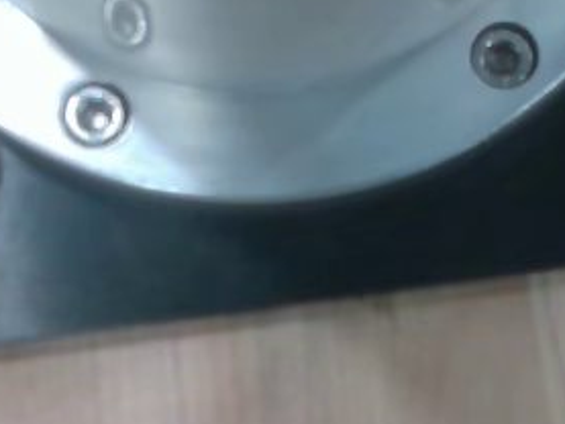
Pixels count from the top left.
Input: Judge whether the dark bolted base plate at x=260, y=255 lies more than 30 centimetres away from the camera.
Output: No
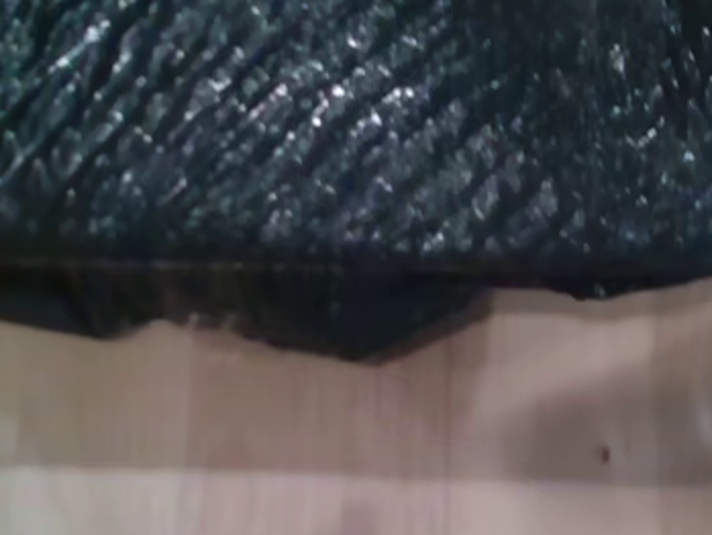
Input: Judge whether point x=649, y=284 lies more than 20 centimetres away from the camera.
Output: Yes
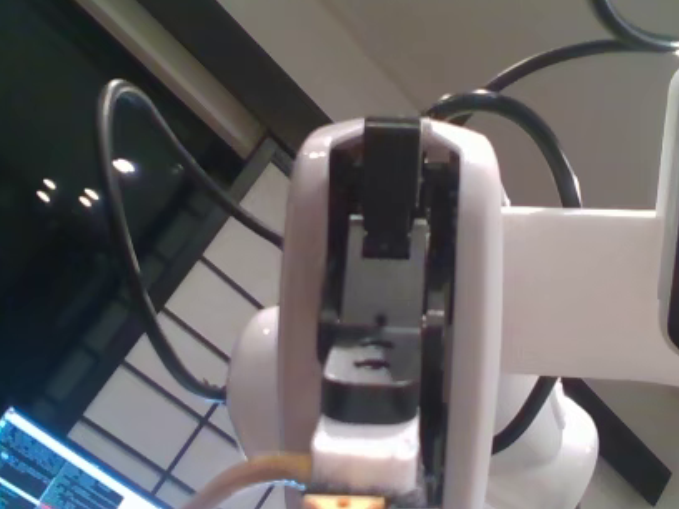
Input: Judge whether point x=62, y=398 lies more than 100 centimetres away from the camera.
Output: Yes
